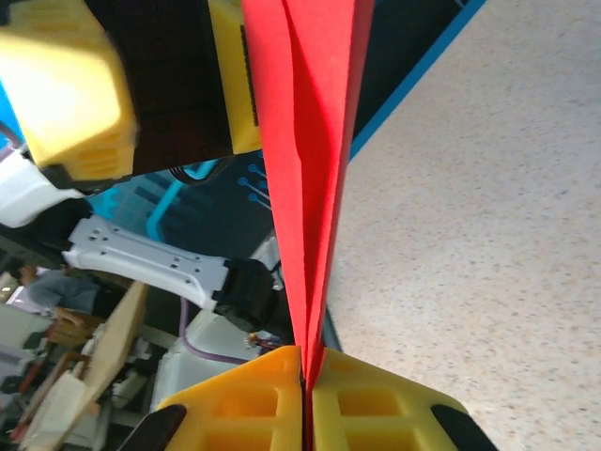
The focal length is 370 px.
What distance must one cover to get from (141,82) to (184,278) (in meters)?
0.352

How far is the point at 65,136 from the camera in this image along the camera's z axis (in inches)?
3.54

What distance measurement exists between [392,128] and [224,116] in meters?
0.545

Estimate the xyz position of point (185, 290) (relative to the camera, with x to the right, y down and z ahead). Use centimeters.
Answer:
(-14.9, 7.8, 46.9)

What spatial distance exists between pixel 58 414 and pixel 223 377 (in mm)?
1952

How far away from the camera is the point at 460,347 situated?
1.142ft

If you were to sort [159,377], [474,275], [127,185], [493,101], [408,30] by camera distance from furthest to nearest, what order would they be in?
[159,377] > [127,185] > [408,30] > [493,101] > [474,275]

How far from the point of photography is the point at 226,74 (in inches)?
5.36

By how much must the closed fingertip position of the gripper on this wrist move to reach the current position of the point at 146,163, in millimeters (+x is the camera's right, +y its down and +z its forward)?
(-68, -63, 64)

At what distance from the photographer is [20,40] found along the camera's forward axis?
82mm

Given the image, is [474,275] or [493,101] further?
[493,101]

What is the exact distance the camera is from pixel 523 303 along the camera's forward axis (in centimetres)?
32.1

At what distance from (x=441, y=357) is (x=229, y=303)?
25.9 centimetres

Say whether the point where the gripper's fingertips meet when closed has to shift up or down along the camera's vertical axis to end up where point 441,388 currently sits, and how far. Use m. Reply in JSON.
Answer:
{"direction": "down", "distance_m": 0.115}

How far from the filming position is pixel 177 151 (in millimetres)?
161

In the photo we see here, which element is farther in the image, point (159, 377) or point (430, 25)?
point (159, 377)

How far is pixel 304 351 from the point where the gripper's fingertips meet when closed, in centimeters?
2.2

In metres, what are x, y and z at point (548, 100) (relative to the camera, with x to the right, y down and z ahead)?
(0.277, -0.145, 0.408)

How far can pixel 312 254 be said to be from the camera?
0.067m

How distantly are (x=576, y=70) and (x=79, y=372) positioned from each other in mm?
2154

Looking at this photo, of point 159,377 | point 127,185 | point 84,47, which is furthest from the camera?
point 159,377

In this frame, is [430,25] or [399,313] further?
[430,25]

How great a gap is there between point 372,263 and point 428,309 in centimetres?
12.7

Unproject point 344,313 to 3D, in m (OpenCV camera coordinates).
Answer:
(0.058, 0.116, 0.508)

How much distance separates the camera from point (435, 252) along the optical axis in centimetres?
43.2

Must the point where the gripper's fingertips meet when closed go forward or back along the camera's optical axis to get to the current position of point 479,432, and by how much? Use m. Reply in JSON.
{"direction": "back", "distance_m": 0.038}

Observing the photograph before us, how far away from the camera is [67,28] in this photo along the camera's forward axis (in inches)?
3.51
